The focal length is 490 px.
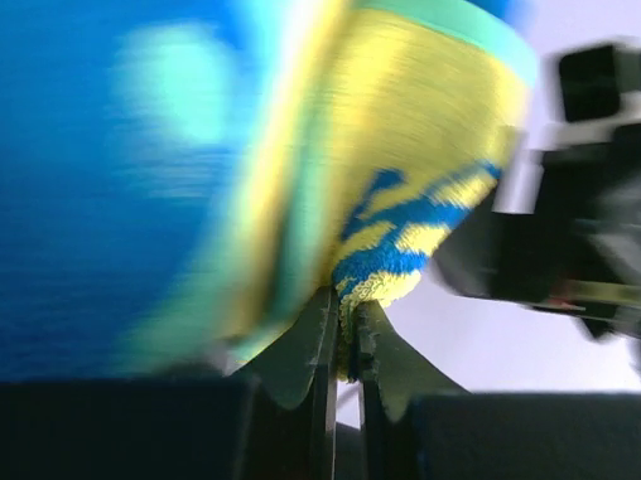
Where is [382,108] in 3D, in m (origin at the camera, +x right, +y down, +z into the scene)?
(0.020, -0.041, 0.152)

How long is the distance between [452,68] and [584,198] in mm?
135

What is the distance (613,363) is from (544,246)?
493 millimetres

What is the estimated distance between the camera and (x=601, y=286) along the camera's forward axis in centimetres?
21.8

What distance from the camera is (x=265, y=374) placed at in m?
0.085

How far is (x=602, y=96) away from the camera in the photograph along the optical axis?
26.9cm

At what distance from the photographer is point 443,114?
0.502 feet

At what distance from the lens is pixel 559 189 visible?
0.252 metres

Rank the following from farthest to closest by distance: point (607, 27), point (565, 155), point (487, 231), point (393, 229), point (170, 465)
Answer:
1. point (607, 27)
2. point (565, 155)
3. point (487, 231)
4. point (393, 229)
5. point (170, 465)

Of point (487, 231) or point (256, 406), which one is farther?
point (487, 231)

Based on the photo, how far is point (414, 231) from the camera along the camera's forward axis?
0.139m

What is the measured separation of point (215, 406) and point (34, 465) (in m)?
0.011

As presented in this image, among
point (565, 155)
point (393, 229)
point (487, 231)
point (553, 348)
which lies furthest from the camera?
point (553, 348)

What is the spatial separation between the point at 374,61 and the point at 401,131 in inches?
0.91

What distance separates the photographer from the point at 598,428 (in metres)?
0.031

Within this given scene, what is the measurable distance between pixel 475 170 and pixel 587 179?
135 millimetres

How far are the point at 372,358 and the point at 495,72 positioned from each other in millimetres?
108

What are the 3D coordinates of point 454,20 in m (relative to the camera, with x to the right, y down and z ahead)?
(0.043, -0.070, 0.153)

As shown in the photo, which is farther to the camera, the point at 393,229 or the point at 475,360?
the point at 475,360

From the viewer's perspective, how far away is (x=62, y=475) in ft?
0.104

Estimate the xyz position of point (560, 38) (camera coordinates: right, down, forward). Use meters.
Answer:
(0.276, -0.233, 0.546)

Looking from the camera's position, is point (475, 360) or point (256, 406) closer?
point (256, 406)

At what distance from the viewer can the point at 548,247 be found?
0.240 m
